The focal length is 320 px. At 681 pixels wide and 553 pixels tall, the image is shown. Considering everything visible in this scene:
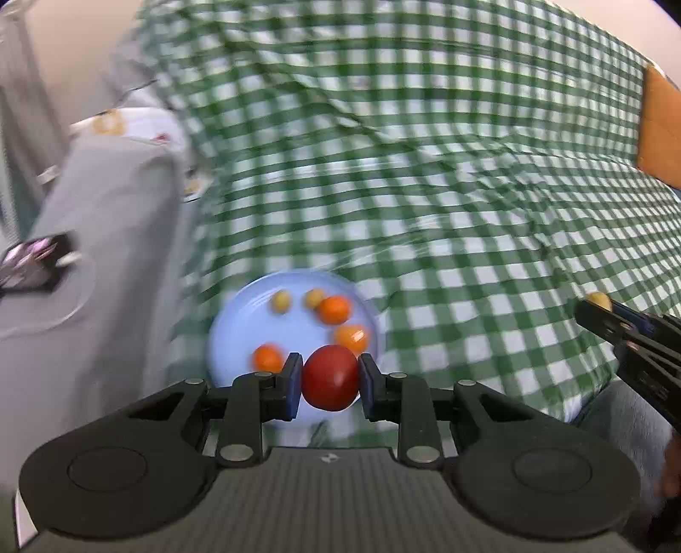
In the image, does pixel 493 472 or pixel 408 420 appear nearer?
pixel 493 472

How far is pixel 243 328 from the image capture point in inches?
14.63

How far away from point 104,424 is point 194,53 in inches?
25.29

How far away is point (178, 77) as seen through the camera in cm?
44.1

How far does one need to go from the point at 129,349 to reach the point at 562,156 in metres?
0.995

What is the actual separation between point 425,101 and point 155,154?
546 millimetres

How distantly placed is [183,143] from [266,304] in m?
0.363

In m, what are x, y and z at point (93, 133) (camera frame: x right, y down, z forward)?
(-0.405, -0.255, 0.380)

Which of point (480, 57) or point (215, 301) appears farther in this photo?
point (480, 57)

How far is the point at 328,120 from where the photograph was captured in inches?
22.48

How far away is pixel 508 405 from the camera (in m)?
0.078

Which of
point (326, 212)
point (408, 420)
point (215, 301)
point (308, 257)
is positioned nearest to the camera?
point (408, 420)

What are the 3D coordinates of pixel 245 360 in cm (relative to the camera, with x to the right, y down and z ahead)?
(-9.8, 8.8, 34.7)

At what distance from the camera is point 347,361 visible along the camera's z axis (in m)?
0.132

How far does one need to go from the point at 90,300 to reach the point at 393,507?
335 millimetres

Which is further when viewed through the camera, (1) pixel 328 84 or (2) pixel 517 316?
(1) pixel 328 84

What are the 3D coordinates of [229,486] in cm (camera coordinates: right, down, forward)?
(-1.9, 3.8, 4.8)

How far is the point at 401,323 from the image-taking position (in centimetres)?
38.5

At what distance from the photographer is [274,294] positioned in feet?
1.289

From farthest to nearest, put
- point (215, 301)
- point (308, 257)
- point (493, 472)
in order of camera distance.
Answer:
point (308, 257) > point (215, 301) > point (493, 472)

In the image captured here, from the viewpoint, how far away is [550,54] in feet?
1.597

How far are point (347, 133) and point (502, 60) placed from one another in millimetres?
424

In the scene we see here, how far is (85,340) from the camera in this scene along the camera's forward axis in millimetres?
237
